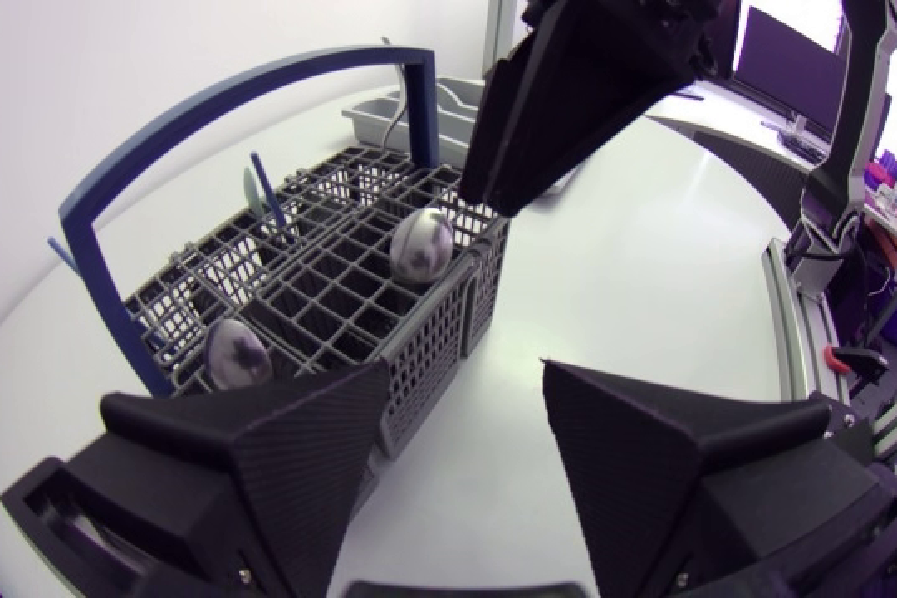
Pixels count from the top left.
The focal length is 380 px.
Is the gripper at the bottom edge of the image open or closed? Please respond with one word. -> Open
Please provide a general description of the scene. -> A grey cutlery basket with a blue handle stands on a white table, holding several utensils, with a light grey tray behind it. Black gripper fingers frame the lower part of the view, and another dark robotic part extends in from the top. In the background on the right, there is a desk with a monitor.
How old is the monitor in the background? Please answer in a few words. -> The photo cannot show its age.
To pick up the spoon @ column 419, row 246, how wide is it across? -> roughly 3.0 centimeters
